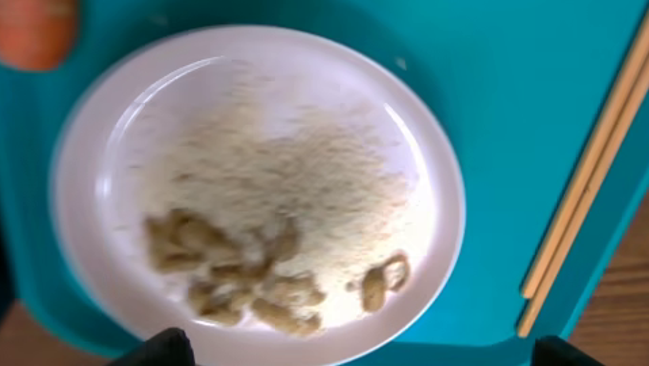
1. How far is the spot at (x=170, y=100) from me, looking through this camera (inches)?
The camera is 7.8 inches from the spot at (x=170, y=100).
2. Could you tell me how far apart the spot at (x=319, y=16) and the spot at (x=30, y=164) really are (inches)?
Approximately 5.8 inches.
3. what is distance of the spot at (x=30, y=164) to the camera
Answer in inches.
Roughly 8.3 inches.
4. How far is the spot at (x=11, y=197) away from the spot at (x=137, y=168) (inches)?
roughly 2.2 inches
